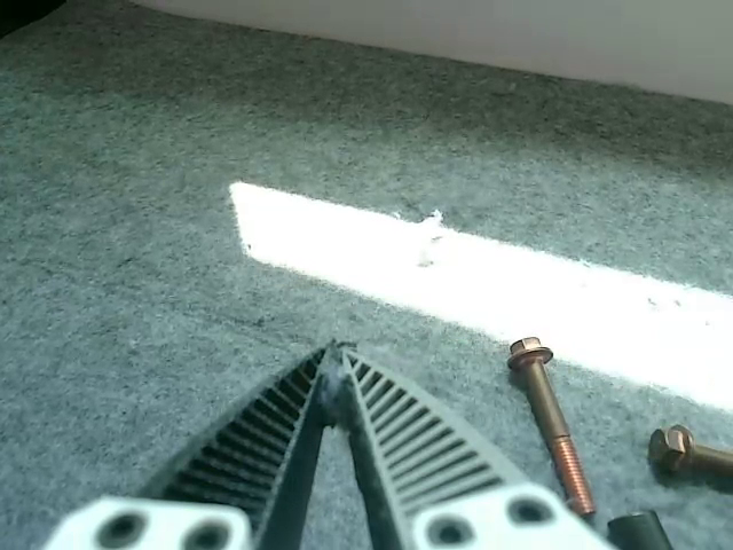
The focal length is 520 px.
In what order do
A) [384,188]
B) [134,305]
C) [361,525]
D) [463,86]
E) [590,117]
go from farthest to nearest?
[463,86] → [590,117] → [384,188] → [134,305] → [361,525]

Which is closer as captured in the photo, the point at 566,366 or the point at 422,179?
the point at 566,366

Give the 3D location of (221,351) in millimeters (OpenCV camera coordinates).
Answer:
(-69, 36, 247)

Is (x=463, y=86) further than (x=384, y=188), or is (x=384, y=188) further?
(x=463, y=86)

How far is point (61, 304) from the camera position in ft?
0.872

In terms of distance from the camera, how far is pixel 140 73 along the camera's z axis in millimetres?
414

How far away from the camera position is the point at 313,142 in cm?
35.5

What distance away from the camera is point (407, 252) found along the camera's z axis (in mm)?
289

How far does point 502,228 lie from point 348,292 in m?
0.100

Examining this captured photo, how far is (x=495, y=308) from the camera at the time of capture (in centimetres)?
26.4

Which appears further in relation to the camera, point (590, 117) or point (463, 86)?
point (463, 86)

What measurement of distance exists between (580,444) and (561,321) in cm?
6.3

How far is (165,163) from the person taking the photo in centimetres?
34.1

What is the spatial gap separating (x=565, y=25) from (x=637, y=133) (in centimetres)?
9.9

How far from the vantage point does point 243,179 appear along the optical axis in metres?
0.330

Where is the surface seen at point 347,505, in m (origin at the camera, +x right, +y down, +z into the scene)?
(-0.007, 0.090, 0.202)

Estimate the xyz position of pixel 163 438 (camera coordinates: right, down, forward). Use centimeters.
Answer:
(-8.6, 6.9, 22.0)

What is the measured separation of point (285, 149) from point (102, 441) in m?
0.211

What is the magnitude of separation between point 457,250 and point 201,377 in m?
0.150

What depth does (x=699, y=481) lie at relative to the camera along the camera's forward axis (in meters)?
0.208

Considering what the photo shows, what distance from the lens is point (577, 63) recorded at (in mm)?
403

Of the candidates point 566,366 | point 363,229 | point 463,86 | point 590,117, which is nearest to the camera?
point 566,366

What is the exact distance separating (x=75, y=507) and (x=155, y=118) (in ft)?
0.883
